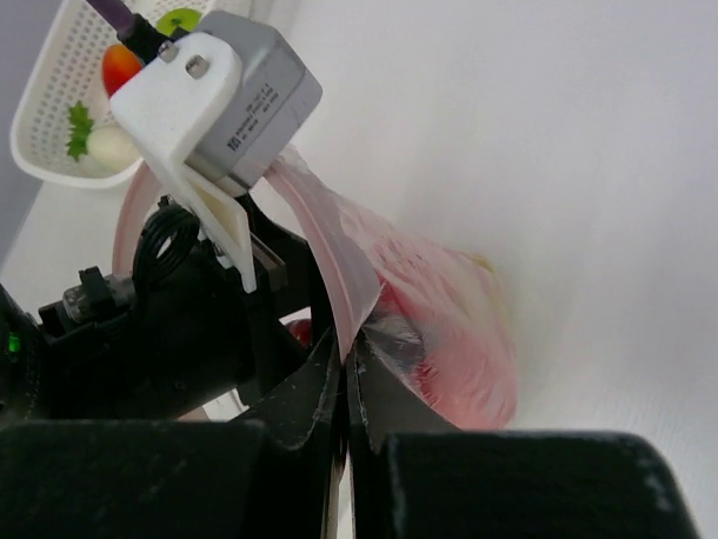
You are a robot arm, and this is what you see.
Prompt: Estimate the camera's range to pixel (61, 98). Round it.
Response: 58 cm

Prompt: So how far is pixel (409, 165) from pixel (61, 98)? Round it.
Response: 46 cm

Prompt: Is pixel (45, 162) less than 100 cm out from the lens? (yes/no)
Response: yes

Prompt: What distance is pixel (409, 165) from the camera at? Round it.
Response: 46 cm

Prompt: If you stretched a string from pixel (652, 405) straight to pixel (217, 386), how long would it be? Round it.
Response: 34 cm

